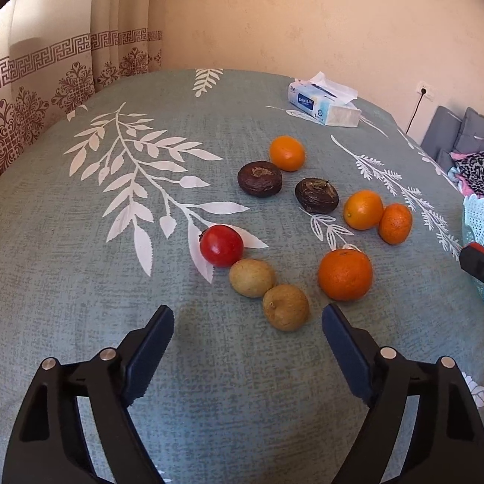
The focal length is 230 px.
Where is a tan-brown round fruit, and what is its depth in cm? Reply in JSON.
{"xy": [286, 306], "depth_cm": 12.3}
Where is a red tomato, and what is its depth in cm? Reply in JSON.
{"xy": [222, 244], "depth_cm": 14.6}
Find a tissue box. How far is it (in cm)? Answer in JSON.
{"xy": [306, 96], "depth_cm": 34.8}
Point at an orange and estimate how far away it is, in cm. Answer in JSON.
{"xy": [346, 269], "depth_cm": 13.7}
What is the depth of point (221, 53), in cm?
79.7
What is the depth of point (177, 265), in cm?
15.4
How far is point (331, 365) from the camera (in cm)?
12.2
